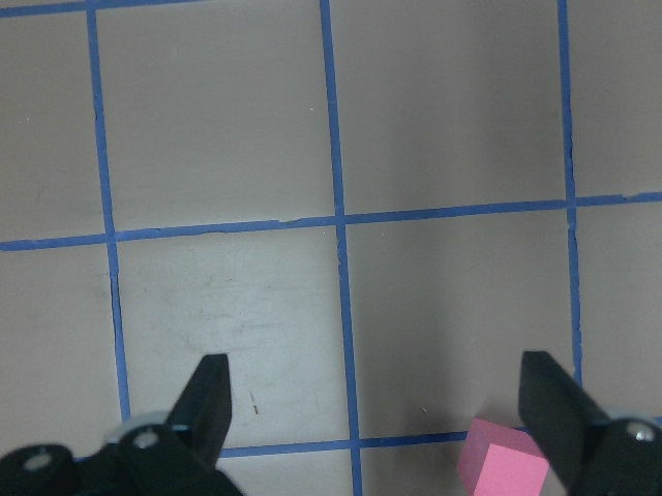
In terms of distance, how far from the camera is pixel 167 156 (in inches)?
19.56

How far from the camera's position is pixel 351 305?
0.51 metres

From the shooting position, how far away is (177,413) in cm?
11.1

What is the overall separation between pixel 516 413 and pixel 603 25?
411 mm

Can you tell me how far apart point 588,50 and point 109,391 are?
0.61m

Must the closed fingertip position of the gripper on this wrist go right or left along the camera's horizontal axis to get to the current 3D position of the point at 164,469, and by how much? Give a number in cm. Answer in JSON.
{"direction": "left", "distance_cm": 4.3}

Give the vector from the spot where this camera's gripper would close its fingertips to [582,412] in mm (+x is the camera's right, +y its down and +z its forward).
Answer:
(43, -1, -51)

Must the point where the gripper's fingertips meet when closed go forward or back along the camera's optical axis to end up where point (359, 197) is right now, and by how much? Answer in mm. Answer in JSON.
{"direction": "forward", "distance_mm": 340}

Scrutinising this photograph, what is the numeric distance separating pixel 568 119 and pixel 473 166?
10.8cm

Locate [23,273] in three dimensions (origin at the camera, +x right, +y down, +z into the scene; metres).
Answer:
(-0.330, 0.028, 0.503)

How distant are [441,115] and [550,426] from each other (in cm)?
41.6

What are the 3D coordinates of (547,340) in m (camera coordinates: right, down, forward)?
(0.218, 0.099, 0.506)

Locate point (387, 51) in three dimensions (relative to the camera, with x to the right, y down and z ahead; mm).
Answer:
(49, -198, 491)

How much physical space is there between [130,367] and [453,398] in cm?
34.1

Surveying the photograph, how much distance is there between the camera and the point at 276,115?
495 millimetres

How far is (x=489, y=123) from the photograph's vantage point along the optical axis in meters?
0.49

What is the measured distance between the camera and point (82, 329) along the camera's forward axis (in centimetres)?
50.6

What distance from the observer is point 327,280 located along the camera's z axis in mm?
503

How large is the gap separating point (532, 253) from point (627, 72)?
0.21 meters

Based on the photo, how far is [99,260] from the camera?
1.648ft

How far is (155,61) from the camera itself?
49.2 centimetres

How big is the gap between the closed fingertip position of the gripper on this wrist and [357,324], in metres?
0.35
